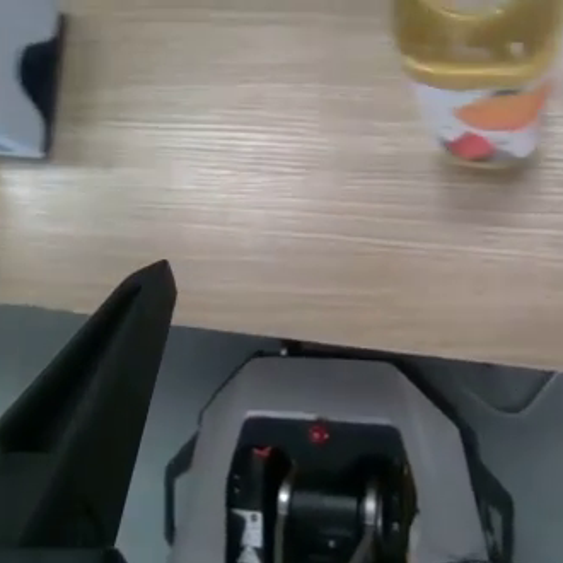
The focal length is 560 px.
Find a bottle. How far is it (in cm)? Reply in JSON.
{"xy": [476, 53], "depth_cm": 19.3}
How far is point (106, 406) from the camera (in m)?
0.087
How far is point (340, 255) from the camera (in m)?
0.362
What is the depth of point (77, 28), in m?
0.424
